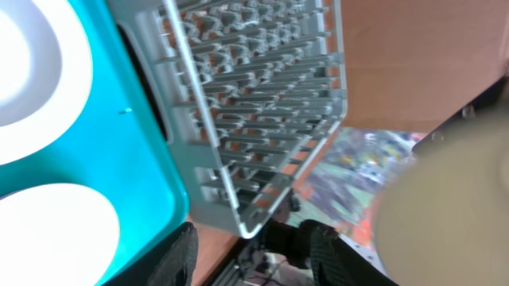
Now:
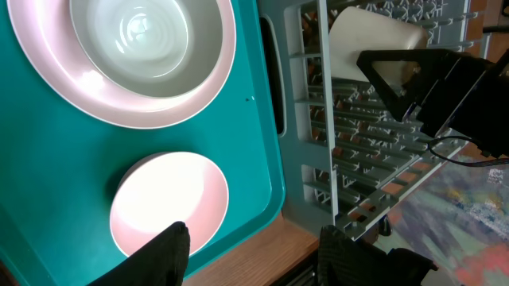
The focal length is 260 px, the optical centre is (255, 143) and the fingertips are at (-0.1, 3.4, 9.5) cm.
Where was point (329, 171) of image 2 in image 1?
[219, 168]
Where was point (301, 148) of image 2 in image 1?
[189, 151]
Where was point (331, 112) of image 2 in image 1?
[206, 111]
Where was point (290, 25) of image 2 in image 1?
[147, 30]
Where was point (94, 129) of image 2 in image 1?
out of view
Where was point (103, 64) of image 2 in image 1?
out of view
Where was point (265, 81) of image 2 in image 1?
[136, 90]
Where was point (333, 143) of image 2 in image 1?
[217, 141]
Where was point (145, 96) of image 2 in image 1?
out of view
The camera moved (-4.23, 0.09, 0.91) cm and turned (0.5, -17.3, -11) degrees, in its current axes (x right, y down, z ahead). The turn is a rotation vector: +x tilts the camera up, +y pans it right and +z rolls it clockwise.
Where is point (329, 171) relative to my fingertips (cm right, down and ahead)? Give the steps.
Same point in image 1: (219, 168)
Lens distortion: small
Without the rotation = (219, 168) rotated by (-0.5, 17.3, 11) degrees = (293, 171)
Parallax in x = 293 - 329 = -36 px
Pixels from centre = 293 - 255 = 38 px
Depth = (focal length · move right - pixels from centre · move ahead) / parallax = (260 · (-4.23) - 38 · 0.91) / (-36) = (-1099.8 - 34.58) / (-36) = -1134.38 / (-36) = 31.5 cm
Right of the camera = (x - centre x) · depth / focal length = (329 - 255) · 31.5 / 260 = 9.0 cm
Down from the camera = (y - centre y) · depth / focal length = (171 - 143) · 31.5 / 260 = 3.4 cm
Offset = (right, down, depth) - fingertips = (9.0, 3.4, 31.5) - (-0.1, 3.4, 9.5) = (9.1, 0.0, 22.0) cm
Would the fingertips close on that exact spot? no
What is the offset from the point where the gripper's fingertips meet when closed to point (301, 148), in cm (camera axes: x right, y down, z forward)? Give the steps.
Same point in image 1: (189, 151)
Lens distortion: small
Without the rotation = (189, 151) rotated by (-0.5, 17.3, 11) degrees = (268, 148)
Parallax in x = 268 - 301 = -33 px
Pixels from centre = 268 - 255 = 13 px
Depth = (focal length · move right - pixels from centre · move ahead) / parallax = (260 · (-4.23) - 13 · 0.91) / (-33) = (-1099.8 - 11.83) / (-33) = -1111.63 / (-33) = 33.7 cm
Right of the camera = (x - centre x) · depth / focal length = (301 - 255) · 33.7 / 260 = 6.0 cm
Down from the camera = (y - centre y) · depth / focal length = (148 - 143) · 33.7 / 260 = 0.6 cm
Offset = (right, down, depth) - fingertips = (6.0, 0.6, 33.7) - (-0.1, 3.4, 9.5) = (6.1, -2.8, 24.2) cm
Would the fingertips close on that exact spot? no
